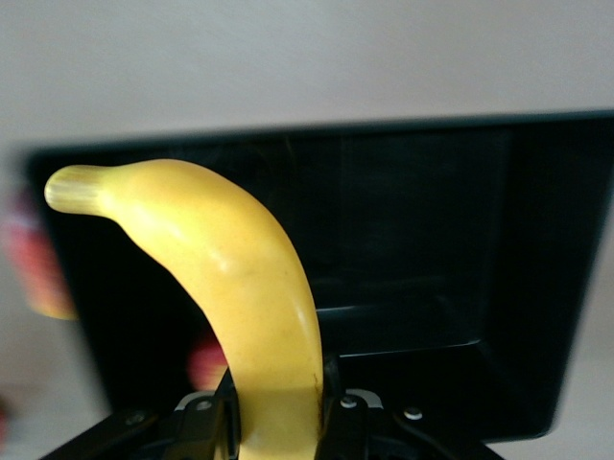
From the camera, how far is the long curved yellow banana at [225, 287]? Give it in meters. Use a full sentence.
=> In camera coordinates, the long curved yellow banana at [225, 287] has a depth of 0.11 m.
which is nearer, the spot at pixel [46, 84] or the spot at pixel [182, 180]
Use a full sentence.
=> The nearer to the camera, of the spot at pixel [46, 84] and the spot at pixel [182, 180], is the spot at pixel [182, 180].
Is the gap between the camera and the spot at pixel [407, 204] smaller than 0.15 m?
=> No.
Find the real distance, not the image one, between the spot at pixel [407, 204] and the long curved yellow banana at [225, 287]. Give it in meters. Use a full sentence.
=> The spot at pixel [407, 204] and the long curved yellow banana at [225, 287] sit about 0.23 m from each other.
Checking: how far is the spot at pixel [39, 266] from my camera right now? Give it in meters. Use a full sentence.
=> From the lens, the spot at pixel [39, 266] is about 0.25 m away.
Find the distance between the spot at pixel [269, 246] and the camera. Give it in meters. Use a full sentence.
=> The range from the camera to the spot at pixel [269, 246] is 0.12 m.
